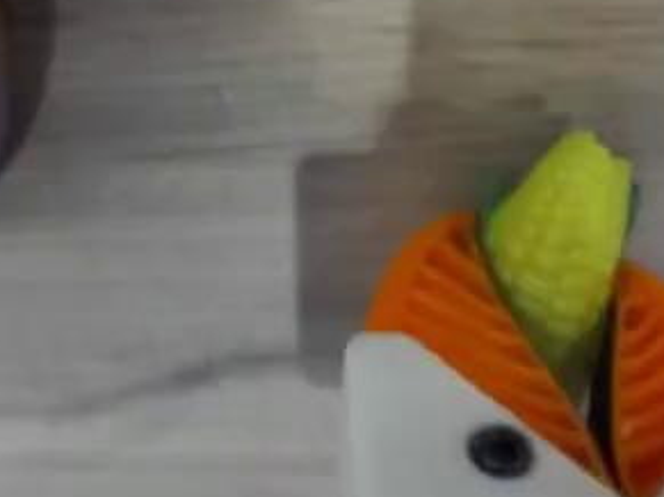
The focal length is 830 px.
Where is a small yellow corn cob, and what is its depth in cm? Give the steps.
Pixel: (560, 222)
Edge pixels: (484, 229), (616, 262)
Apparent span = √((616 − 484)² + (262 − 229)²) = 136 px
Physical span ≈ 2.9 cm
Depth = focal length × physical span / apparent span = 830 × 2.9 / 136 = 17.7 cm
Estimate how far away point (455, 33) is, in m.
0.184
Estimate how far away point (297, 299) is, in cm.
21.1
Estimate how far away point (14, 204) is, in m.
0.199
